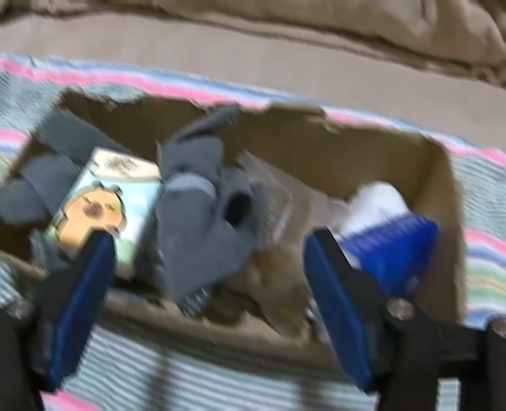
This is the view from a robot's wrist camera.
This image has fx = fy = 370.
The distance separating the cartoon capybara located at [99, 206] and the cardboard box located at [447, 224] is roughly 178 mm.
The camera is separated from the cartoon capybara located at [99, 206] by 176 mm.
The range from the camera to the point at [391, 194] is 206 mm.
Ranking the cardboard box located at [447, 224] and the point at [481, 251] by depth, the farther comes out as the point at [481, 251].
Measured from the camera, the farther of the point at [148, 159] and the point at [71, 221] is the point at [148, 159].
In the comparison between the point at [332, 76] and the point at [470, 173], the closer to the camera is the point at [470, 173].
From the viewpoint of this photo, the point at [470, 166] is 266 mm away.
